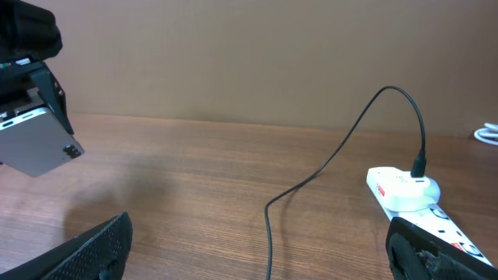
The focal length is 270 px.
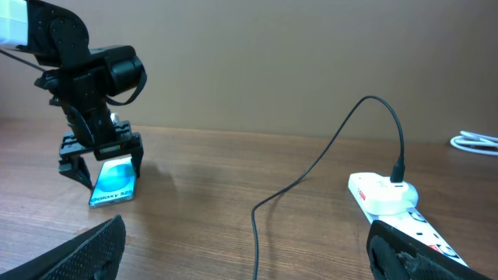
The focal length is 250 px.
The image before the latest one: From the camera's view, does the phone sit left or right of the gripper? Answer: left
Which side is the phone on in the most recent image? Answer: left
